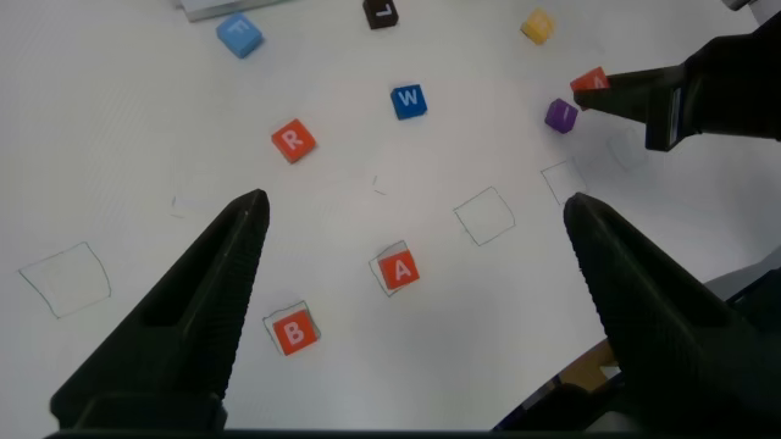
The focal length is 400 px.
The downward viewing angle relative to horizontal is 71 degrees.
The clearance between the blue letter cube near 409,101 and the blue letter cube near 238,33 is 0.14 m.
